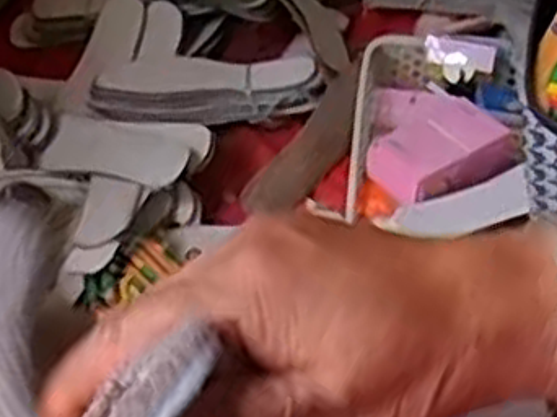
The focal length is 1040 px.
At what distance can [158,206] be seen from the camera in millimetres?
1003

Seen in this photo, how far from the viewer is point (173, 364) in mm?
251

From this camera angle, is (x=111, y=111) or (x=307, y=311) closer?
(x=307, y=311)

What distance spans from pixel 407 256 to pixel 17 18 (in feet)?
3.382

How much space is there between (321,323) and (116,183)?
0.752 metres

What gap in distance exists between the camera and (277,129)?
3.558 feet

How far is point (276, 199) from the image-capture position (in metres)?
1.013

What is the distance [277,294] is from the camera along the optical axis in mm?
263

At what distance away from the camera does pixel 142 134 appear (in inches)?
41.10

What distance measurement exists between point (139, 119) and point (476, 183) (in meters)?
0.376

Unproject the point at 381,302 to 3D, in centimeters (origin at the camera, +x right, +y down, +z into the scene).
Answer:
(2.6, 2.3, 26.1)

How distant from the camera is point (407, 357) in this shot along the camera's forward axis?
0.261 metres

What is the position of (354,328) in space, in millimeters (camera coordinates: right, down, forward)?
(19, 30, 258)

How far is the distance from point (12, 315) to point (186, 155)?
0.669 metres

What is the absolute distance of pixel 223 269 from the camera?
0.271m

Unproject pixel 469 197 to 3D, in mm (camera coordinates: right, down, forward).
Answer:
(158, -9, 847)

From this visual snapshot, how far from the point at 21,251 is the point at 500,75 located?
71.2cm

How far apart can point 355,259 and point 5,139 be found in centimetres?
83.7

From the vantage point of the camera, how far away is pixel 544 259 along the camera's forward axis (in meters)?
0.282
